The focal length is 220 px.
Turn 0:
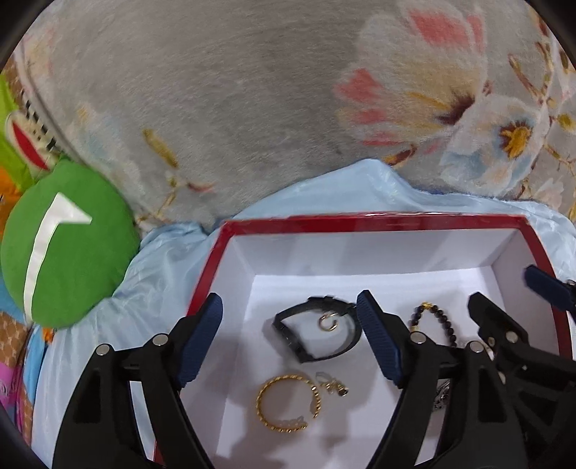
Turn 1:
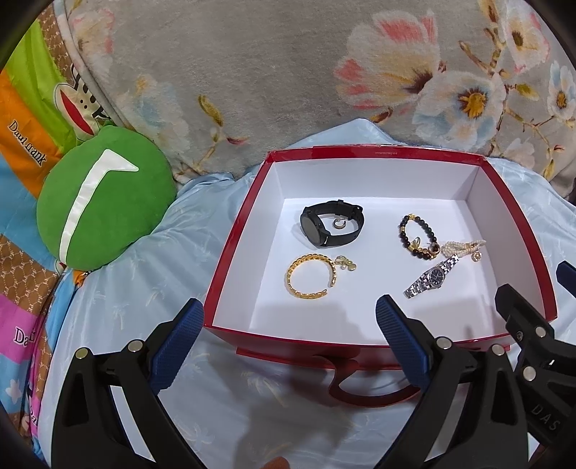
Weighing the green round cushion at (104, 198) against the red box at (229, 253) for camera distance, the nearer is the red box.
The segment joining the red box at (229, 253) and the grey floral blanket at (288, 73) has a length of 279 mm.
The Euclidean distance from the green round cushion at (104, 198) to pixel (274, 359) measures 422 mm.
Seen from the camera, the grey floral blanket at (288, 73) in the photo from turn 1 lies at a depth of 273 mm.
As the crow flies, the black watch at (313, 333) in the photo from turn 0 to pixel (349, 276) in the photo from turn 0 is 75 mm.
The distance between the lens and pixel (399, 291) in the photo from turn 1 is 222 mm.
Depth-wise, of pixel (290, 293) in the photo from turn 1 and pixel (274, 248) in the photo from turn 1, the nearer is pixel (290, 293) in the photo from turn 1.
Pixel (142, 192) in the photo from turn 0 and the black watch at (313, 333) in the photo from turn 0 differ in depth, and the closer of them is the black watch at (313, 333) in the photo from turn 0.
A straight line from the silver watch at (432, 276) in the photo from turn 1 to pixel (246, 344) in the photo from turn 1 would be 214 mm long.
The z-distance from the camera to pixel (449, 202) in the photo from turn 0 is 235 mm.
